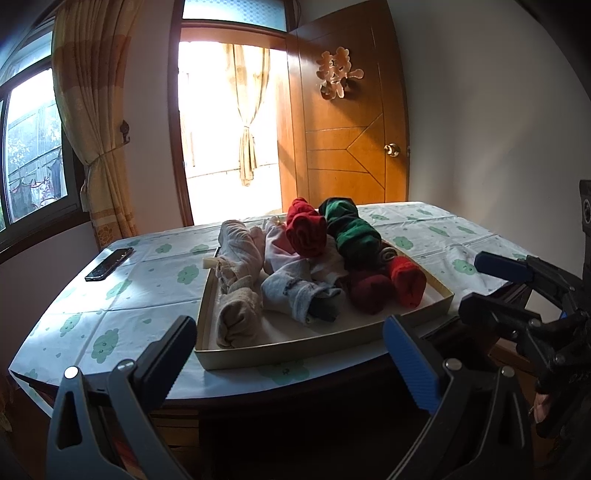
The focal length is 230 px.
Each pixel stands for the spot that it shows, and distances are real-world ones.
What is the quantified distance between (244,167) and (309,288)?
8.871ft

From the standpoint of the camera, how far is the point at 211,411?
0.561ft

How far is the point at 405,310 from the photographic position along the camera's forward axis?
256 millimetres

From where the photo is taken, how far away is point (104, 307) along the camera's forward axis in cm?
29.4

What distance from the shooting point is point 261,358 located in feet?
0.66

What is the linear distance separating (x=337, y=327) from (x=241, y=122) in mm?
2816

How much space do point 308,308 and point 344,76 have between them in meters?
1.22

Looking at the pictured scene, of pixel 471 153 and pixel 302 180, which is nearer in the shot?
pixel 471 153

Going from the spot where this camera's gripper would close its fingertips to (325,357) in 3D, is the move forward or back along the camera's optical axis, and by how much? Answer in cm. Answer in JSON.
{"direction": "forward", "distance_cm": 8.0}

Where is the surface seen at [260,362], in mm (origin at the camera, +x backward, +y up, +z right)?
(-203, -106, -29)

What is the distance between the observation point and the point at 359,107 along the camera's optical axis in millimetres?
927

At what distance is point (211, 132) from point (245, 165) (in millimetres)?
607

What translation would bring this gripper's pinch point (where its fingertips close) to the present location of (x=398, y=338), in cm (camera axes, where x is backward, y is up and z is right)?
(4.5, -0.2, 4.8)

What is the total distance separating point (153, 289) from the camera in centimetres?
35.1

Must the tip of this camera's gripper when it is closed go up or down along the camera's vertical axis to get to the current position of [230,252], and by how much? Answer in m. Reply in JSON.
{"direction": "up", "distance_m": 0.038}

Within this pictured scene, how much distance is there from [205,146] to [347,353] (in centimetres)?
270.8

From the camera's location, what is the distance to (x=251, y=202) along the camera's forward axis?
2.85 meters

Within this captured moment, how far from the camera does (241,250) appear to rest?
0.33 metres

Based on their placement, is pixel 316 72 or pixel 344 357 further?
pixel 316 72

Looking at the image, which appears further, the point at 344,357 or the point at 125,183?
the point at 125,183

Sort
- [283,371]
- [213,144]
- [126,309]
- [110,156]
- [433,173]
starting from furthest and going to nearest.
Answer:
[213,144], [433,173], [110,156], [126,309], [283,371]

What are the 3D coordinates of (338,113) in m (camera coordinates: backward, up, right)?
(-1.031, 0.760, 0.265)

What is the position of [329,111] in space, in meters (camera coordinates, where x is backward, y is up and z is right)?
(-1.063, 0.797, 0.224)

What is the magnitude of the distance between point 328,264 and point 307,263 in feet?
0.10

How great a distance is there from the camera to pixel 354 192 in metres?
1.17

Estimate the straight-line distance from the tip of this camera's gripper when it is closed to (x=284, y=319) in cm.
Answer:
13.7

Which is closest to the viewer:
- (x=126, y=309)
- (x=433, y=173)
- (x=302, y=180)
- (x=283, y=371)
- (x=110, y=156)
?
(x=283, y=371)
